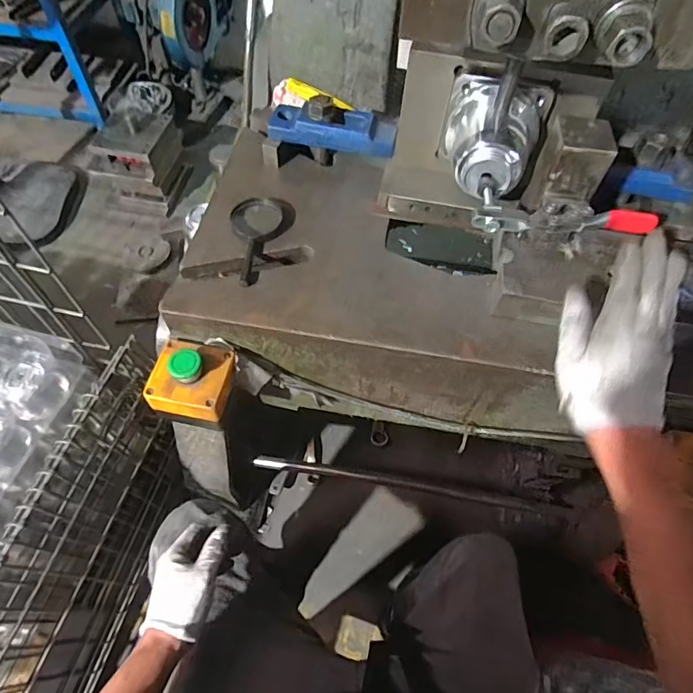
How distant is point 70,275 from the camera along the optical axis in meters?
1.390

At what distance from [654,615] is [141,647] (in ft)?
1.425

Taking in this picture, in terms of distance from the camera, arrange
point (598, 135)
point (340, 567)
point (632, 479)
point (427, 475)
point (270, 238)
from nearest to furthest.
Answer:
point (632, 479)
point (598, 135)
point (270, 238)
point (340, 567)
point (427, 475)

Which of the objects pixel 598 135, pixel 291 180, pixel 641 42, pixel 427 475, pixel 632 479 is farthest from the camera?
pixel 427 475

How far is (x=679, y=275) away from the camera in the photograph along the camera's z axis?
0.372 meters

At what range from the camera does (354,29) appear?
22.64 inches

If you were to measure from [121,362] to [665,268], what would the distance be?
76.8 centimetres

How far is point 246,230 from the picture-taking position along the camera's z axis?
533 millimetres

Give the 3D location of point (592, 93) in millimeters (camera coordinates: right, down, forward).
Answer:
(243, -250, 448)

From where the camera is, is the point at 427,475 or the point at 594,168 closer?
the point at 594,168

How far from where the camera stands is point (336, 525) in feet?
3.599

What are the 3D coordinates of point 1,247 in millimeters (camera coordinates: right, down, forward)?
(-449, -129, 591)

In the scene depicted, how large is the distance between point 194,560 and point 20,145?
1.869 m

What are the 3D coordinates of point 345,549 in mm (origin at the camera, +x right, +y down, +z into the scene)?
(-3, 481, 1075)

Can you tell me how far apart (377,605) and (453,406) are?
0.680 meters

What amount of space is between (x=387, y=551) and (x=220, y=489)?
1.458 ft

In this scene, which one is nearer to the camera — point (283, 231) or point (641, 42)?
point (641, 42)

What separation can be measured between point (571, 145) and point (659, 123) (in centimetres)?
30.7

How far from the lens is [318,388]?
0.572m

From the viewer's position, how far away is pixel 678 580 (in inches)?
12.39

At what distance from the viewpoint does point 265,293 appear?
0.494 metres

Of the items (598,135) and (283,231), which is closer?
(598,135)

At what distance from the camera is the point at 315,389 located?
0.572 m
